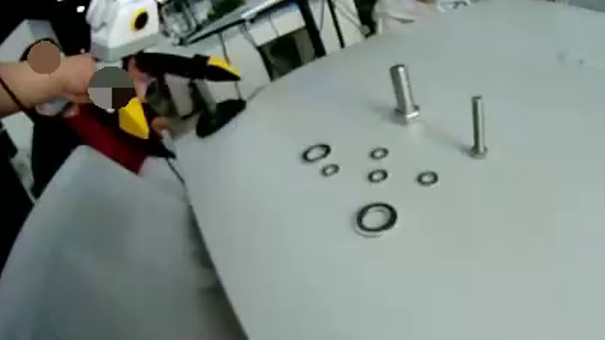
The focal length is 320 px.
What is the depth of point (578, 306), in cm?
15.4
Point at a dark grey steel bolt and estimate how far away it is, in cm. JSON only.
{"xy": [406, 109], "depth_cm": 34.4}
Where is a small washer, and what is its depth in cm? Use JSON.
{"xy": [365, 210], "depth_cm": 26.7}
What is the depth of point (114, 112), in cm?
19.8
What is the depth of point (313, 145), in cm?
37.1
